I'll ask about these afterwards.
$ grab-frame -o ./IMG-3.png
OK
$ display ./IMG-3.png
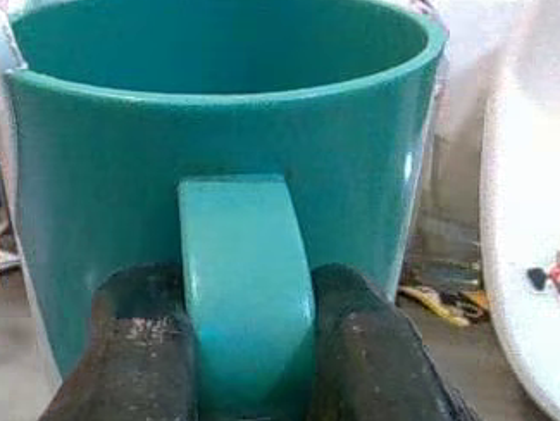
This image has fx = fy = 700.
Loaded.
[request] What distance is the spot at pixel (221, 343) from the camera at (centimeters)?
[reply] ~7.6 cm
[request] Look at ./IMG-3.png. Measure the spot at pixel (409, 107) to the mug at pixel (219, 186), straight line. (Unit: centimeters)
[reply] ~3.2 cm
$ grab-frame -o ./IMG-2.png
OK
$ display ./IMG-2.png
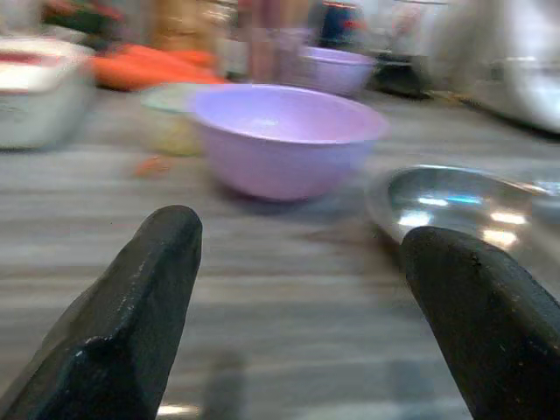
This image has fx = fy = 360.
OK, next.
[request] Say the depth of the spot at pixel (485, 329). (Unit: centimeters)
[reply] ~6.9 cm
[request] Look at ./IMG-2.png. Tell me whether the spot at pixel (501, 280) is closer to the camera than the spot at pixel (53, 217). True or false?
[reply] True
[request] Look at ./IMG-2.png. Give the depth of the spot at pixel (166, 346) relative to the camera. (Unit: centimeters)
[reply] ~7.4 cm
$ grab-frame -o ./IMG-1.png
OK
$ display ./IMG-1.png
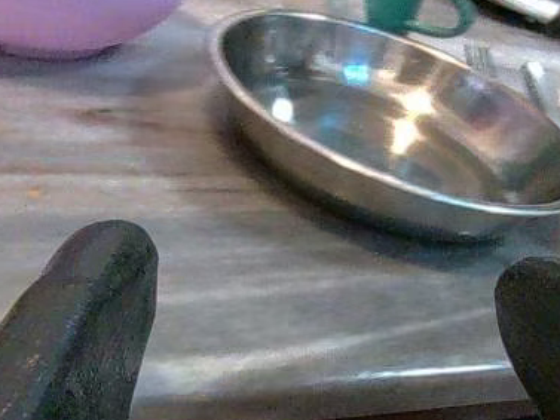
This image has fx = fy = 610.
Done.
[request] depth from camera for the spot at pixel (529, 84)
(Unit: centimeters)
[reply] ~37.6 cm
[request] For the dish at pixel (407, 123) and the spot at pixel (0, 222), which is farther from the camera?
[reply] The dish at pixel (407, 123)
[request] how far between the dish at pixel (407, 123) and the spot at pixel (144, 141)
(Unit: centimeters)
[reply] ~12.1 cm
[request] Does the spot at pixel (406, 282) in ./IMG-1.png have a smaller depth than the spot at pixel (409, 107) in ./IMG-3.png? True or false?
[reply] False
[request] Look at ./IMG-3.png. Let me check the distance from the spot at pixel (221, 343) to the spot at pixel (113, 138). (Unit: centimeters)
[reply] ~3.2 cm
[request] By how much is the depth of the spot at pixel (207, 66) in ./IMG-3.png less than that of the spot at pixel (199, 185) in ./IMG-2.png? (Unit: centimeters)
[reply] 10.4 cm
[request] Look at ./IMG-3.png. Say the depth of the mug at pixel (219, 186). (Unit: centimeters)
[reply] ~9.0 cm
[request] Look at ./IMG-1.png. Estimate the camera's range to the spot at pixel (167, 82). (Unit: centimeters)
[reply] ~24.2 cm
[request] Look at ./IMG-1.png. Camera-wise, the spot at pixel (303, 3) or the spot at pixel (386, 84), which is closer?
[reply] The spot at pixel (386, 84)
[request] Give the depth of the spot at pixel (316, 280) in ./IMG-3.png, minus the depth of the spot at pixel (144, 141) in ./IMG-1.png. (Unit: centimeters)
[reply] -11.4 cm
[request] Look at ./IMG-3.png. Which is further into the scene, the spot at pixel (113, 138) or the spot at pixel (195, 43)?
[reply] The spot at pixel (195, 43)
